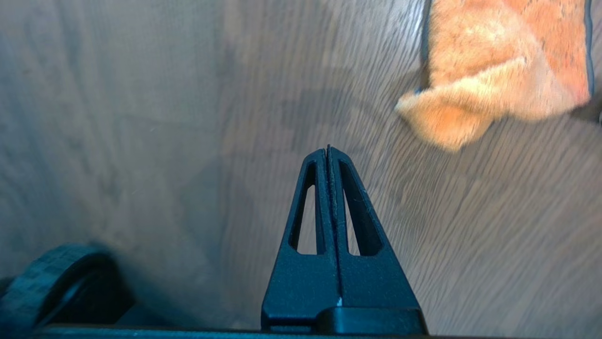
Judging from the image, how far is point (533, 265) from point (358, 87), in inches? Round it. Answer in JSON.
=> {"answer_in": 11}
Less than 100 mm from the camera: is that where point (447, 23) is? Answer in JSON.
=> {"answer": false}
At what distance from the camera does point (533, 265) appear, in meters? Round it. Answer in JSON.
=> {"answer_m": 0.35}
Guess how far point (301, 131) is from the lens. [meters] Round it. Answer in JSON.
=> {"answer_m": 0.33}
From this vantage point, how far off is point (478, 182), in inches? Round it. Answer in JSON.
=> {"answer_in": 13}
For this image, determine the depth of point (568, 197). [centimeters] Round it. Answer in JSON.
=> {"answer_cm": 31}
